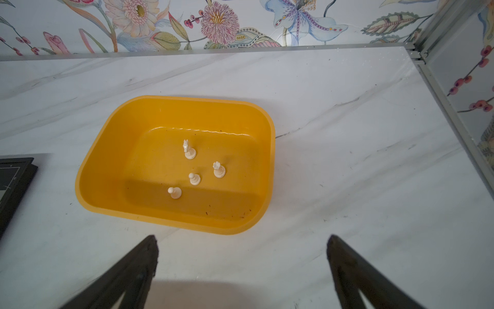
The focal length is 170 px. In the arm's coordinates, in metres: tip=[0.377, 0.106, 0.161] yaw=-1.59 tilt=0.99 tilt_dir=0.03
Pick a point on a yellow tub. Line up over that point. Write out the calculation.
Yellow tub: pixel (136, 162)
Where the gripper would land: (248, 248)
Error right in the image ≈ -0.183 m
Error up in the image ≈ 0.121 m
Image right, in the arm's axes = (cos(yaw), sin(yaw)) = (cos(-1.59), sin(-1.59)) = (-0.019, -1.000)
Image up, in the arm's axes = (-sin(yaw), cos(yaw)) = (1.000, -0.019)
Move = error right × image right + error up × image up = -0.183 × (-0.019, -1.000) + 0.121 × (1.000, -0.019) = (0.124, 0.181) m
Target = tip + move = (0.377, 0.106) + (0.124, 0.181) = (0.501, 0.287) m
Distance to move = √(0.124² + 0.181²) = 0.219 m
Lined up before the move (within 0.02 m)? 0.219 ≥ 0.02, so no
